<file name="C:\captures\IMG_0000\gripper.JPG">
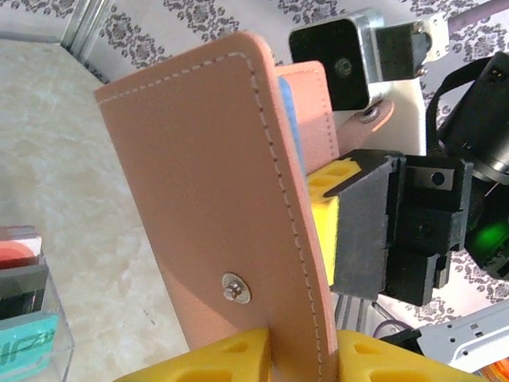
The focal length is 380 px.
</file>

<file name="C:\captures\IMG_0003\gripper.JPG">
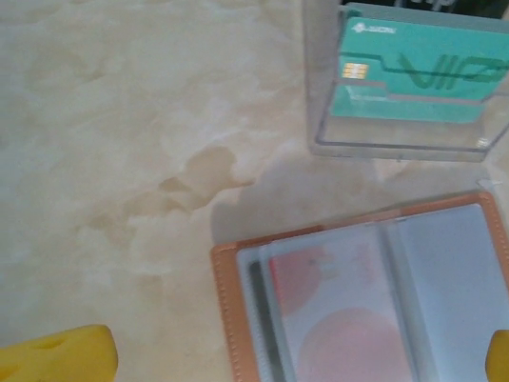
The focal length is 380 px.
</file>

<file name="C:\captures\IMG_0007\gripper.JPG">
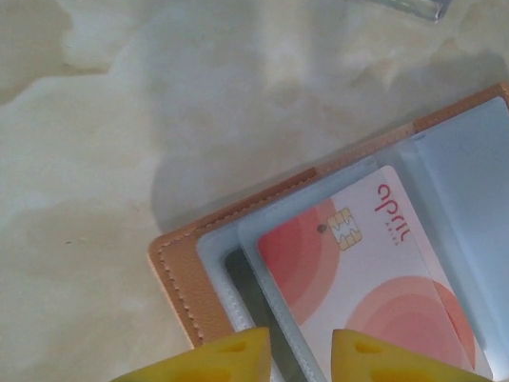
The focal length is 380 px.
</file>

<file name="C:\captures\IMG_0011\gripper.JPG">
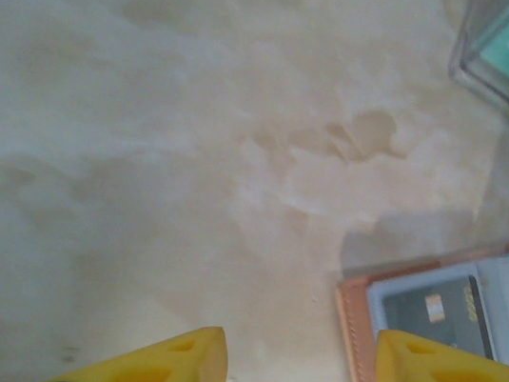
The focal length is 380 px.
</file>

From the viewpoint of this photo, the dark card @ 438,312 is 17.1 cm away.
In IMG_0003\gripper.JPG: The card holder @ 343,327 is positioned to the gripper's right.
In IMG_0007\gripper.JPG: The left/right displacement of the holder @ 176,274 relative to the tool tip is 3.6 cm left.
